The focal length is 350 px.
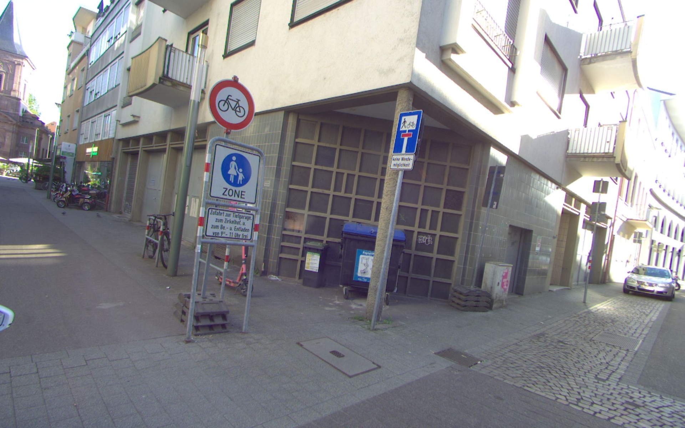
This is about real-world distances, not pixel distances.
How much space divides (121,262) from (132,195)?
31.9ft

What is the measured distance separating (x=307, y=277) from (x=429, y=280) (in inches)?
109

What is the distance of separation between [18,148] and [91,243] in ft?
268

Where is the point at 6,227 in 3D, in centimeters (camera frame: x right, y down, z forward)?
(-935, 11, 975)

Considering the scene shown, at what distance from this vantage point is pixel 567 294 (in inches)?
499

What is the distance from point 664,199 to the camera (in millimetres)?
37027

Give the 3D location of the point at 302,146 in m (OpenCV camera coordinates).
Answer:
(-0.94, -1.67, 7.93)

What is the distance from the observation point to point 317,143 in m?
7.89

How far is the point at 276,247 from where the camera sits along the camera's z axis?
7869 mm

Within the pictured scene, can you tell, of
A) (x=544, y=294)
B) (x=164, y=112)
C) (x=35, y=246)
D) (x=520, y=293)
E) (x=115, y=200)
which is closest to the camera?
(x=35, y=246)

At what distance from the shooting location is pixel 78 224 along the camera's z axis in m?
12.7

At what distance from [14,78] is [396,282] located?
3492 inches

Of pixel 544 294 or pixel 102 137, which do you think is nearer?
pixel 544 294

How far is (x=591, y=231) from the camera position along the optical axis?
59.7ft

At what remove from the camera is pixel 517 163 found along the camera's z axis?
9.00m

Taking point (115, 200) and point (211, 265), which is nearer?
point (211, 265)

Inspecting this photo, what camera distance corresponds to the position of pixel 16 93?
6519cm

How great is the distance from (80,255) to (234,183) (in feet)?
18.6

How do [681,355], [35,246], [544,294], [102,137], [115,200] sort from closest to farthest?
[681,355]
[35,246]
[544,294]
[115,200]
[102,137]

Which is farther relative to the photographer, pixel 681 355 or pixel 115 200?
pixel 115 200

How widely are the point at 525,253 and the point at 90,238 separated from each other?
41.7 feet

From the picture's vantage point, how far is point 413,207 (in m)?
7.87

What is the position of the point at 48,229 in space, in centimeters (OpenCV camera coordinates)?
(-885, 16, 1055)
